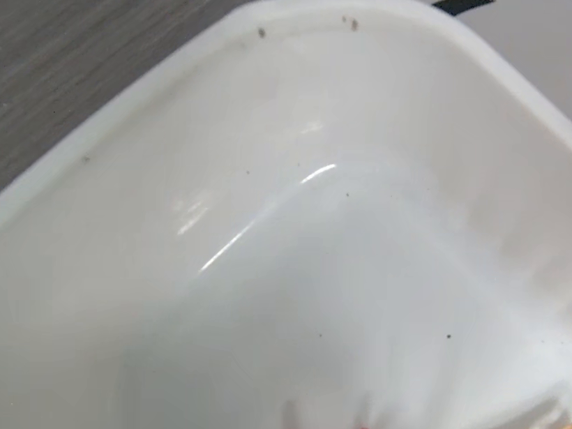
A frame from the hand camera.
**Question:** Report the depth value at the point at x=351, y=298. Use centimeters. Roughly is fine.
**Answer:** 16 cm

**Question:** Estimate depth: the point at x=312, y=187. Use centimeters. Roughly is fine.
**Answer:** 17 cm

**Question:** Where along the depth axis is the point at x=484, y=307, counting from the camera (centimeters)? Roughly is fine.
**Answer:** 15 cm

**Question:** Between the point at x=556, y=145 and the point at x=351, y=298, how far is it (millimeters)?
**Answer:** 82 mm

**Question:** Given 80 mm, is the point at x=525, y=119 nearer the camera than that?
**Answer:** no

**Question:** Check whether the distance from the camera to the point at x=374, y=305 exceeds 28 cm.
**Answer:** no

